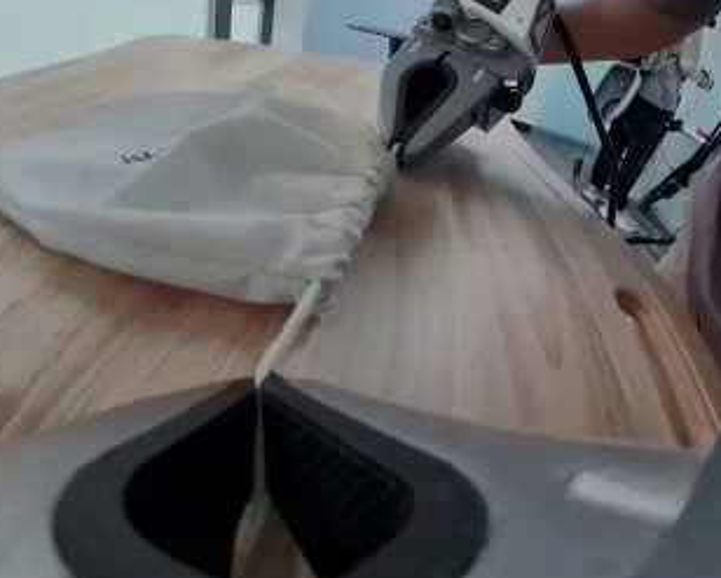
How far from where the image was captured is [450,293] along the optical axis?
185mm

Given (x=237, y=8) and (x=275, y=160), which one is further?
(x=237, y=8)

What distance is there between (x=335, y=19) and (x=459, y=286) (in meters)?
3.464

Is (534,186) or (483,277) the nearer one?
(483,277)

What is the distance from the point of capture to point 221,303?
0.141 metres

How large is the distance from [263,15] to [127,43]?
2.287m

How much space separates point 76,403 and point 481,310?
0.174 metres

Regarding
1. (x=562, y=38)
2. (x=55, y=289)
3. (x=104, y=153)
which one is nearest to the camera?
(x=55, y=289)

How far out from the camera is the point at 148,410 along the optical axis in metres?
0.082

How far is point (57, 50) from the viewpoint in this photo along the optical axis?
0.593 metres

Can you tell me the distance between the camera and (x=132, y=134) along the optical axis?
0.636ft

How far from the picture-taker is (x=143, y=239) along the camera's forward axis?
0.422ft

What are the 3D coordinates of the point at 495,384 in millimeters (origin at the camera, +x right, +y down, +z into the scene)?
(55, 39, 151)

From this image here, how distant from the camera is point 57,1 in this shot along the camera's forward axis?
510 millimetres

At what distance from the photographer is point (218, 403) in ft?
0.306

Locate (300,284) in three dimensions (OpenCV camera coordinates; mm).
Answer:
(-24, -2, 147)

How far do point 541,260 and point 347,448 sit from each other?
19.4 centimetres

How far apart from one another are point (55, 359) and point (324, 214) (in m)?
0.133

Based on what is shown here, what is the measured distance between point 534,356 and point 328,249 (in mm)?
106

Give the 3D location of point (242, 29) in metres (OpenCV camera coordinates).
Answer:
(-0.693, -1.701, 1.830)

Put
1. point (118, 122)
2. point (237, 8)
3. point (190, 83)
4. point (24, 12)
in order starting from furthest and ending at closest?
point (237, 8) → point (24, 12) → point (190, 83) → point (118, 122)

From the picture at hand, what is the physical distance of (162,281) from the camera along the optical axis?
13.0 centimetres

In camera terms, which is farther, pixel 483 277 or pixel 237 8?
pixel 237 8
